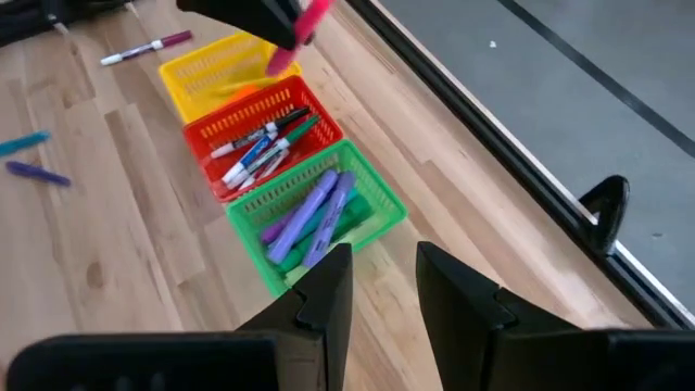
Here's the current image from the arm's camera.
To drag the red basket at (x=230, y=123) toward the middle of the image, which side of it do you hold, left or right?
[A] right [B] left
[A] right
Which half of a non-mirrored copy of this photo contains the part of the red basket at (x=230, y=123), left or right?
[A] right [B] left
[B] left
